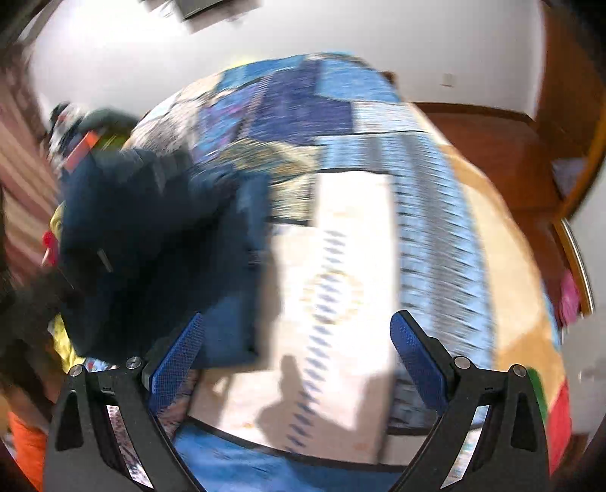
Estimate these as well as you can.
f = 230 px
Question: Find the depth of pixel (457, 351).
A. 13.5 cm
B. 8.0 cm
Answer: A.

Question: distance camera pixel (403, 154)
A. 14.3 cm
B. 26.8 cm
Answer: B.

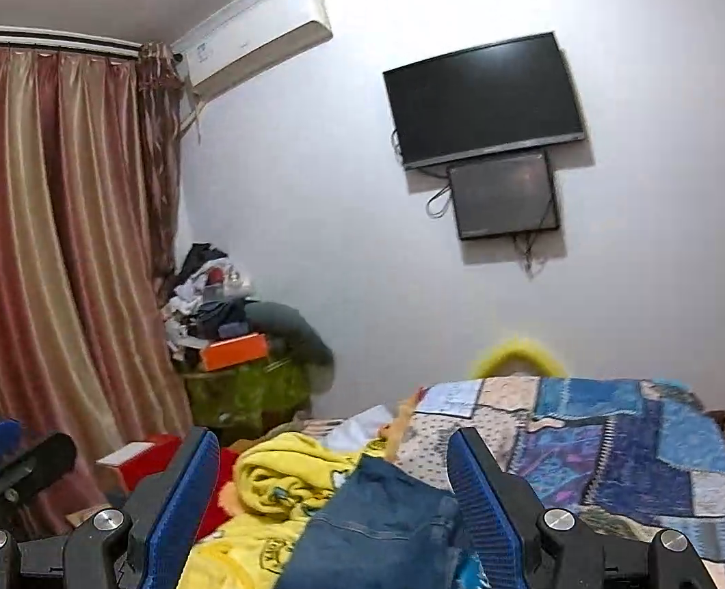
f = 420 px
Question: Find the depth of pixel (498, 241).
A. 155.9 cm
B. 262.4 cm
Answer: A.

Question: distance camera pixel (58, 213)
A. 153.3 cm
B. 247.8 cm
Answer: A.

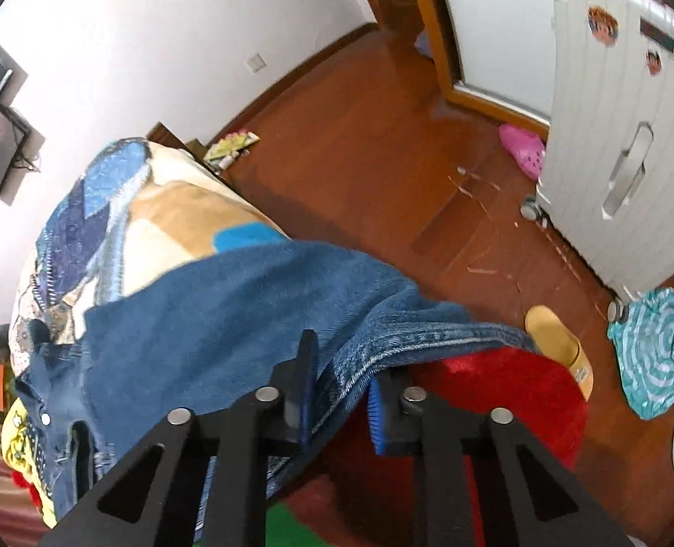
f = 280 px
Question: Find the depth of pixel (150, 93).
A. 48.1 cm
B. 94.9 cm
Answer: B.

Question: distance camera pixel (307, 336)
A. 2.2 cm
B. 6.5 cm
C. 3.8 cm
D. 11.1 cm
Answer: D.

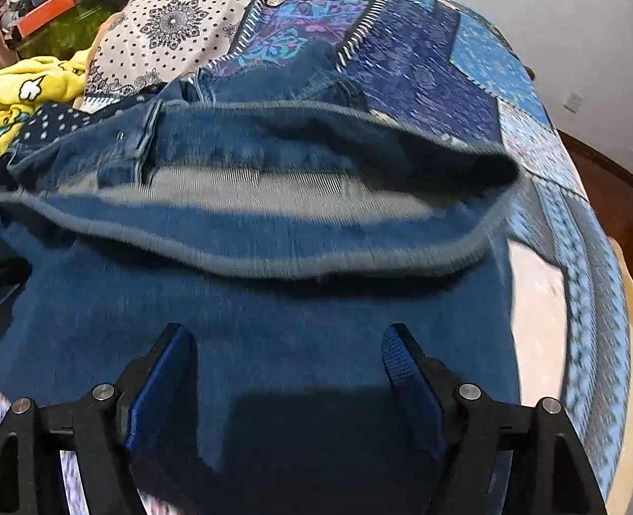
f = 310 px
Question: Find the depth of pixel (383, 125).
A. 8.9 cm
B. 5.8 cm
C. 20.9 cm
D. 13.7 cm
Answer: D.

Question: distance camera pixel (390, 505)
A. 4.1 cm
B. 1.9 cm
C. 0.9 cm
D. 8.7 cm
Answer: D.

